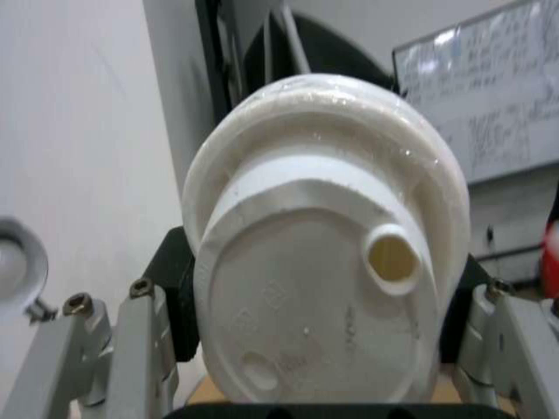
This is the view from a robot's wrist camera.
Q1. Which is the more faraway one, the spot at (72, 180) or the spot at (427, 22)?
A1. the spot at (427, 22)

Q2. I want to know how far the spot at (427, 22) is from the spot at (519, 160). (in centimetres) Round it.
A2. approximately 103 cm

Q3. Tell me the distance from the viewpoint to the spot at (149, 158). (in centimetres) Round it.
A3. approximately 63 cm

